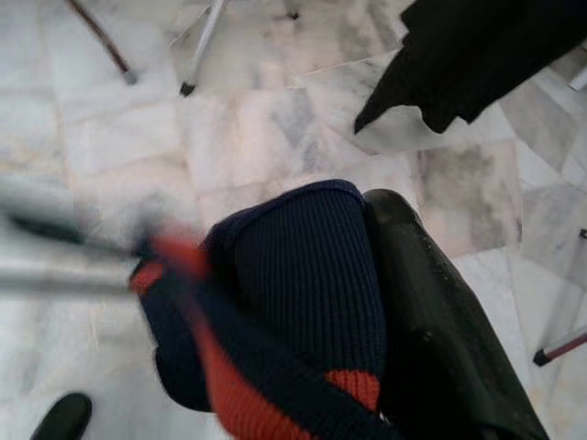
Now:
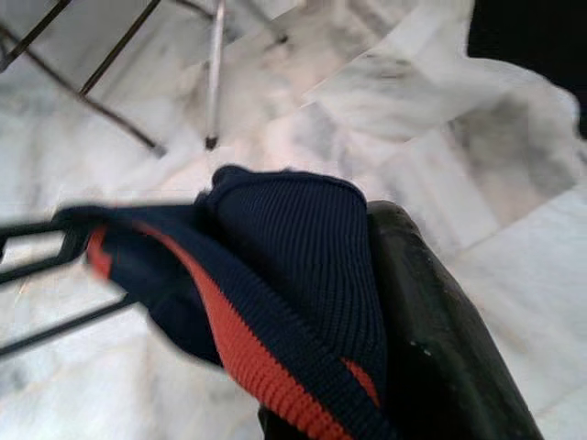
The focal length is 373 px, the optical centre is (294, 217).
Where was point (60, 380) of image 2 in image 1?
out of view
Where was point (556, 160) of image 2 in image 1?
[496, 219]
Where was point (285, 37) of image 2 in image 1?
[297, 14]
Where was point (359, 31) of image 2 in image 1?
[369, 36]
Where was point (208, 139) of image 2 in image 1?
[185, 85]
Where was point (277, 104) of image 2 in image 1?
[266, 76]
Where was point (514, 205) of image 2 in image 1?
[447, 246]
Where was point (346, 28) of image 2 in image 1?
[357, 29]
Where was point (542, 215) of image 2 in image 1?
[467, 263]
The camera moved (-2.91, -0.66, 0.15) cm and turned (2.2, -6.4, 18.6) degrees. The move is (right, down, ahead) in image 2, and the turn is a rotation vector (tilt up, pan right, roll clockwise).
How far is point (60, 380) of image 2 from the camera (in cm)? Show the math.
In image 1: out of view, so can't triangulate
Depth by eye ≈ 73.2 cm
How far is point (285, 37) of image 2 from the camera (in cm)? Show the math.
In image 1: (297, 14)
Lens distortion: small
Without the rotation = (297, 14) rotated by (-2.2, 6.4, -18.6) degrees = (276, 35)
Parallax in x = 276 − 285 = -9 px, too small to triangulate
Depth by eye ≈ 105.7 cm
